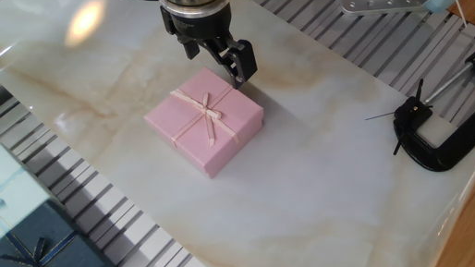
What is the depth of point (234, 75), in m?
0.590
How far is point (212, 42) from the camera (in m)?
0.559
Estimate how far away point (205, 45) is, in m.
0.559
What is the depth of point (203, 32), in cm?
52.2
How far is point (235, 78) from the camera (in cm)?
60.5
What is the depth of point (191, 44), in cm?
63.8
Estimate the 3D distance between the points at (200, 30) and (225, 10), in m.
0.040
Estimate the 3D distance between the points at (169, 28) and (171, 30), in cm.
0.4
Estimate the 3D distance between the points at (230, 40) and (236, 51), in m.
0.022
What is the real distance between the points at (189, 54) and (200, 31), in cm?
13.6
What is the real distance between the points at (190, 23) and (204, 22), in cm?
1.6
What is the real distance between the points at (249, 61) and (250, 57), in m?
0.005
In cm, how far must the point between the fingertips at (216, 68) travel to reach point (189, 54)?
4.6
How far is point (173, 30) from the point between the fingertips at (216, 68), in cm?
8.3
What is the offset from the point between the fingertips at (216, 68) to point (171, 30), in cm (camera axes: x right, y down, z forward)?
-5.9, -5.3, -3.4
